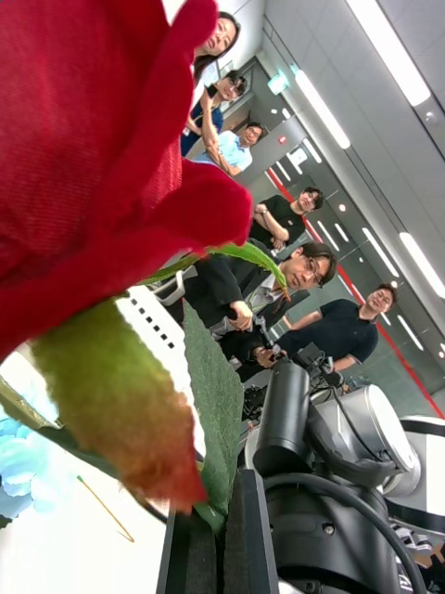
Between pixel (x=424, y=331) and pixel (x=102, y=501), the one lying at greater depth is pixel (x=424, y=331).
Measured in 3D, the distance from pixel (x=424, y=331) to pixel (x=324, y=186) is 248cm.
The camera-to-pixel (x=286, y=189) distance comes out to 524cm.
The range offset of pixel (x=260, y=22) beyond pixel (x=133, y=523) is 395cm.
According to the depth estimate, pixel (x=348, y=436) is 25cm from the camera.
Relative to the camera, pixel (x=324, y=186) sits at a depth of 521cm.
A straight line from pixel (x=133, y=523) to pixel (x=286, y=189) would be 520cm long.
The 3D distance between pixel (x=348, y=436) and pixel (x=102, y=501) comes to 38cm.
